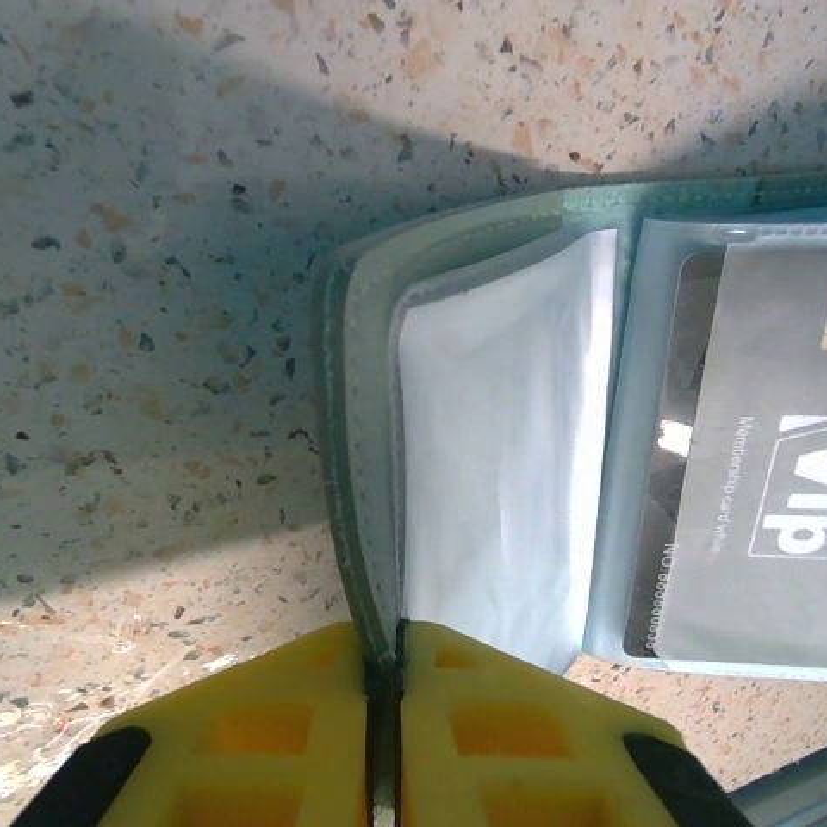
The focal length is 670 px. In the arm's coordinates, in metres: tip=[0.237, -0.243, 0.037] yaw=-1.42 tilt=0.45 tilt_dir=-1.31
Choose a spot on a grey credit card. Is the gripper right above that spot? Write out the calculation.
Grey credit card: pixel (798, 483)
Going straight down, the gripper lands at: (317, 553)
Offset right in the picture ≈ 0.093 m
Offset up in the picture ≈ 0.003 m
Picture right, in the arm's axes = (cos(yaw), sin(yaw)) = (cos(-1.42), sin(-1.42)) = (0.150, -0.989)
Picture up, in the arm's axes = (-sin(yaw), cos(yaw)) = (0.989, 0.150)
Move = offset right × picture right + offset up × picture up = 0.093 × (0.150, -0.989) + 0.003 × (0.989, 0.150) = (0.017, -0.092) m
Goal = tip + move = (0.237, -0.243) + (0.017, -0.092) = (0.254, -0.335) m
Length of the move = √(0.017² + (-0.092)²) = 0.094 m
Lined up (within 0.02 m)? 0.094 ≥ 0.02, so no
